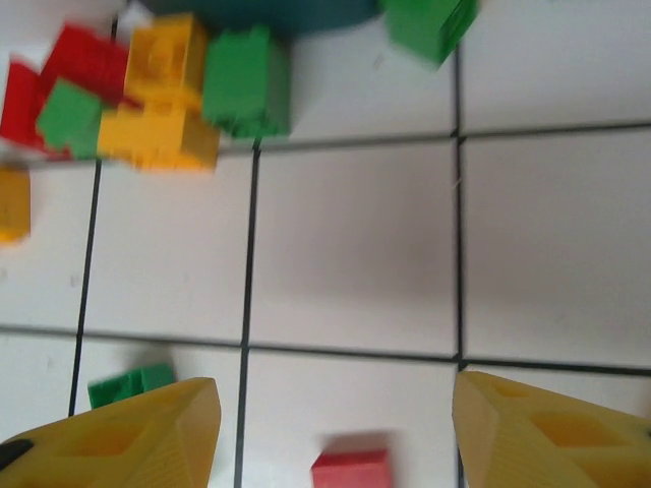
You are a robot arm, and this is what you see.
If the robot must leave behind whichever item appears nearer the top of the photo, which of the green brick at 247,80 or the orange-yellow brick at 21,207 does it take?
A: the orange-yellow brick B: the green brick
-> A
If the orange-yellow brick at 21,207 were shoved to the right across the picture, would it head toward the edge or the middle?
A: the edge B: the middle
-> B
If a cloth were dragged sideways across the view toward the right, which would be the final one it met, the green brick at 247,80 or the orange-yellow brick at 21,207?
A: the orange-yellow brick B: the green brick
-> B
If a robot told to pick up whichever of the red lego at 351,470 or the green brick at 247,80 is on the left grabbed the wrong one, which did it grab?
A: the green brick B: the red lego
-> B
Would it be correct to say the red lego at 351,470 sits farther from the lens than the orange-yellow brick at 21,207?
A: no B: yes
-> A
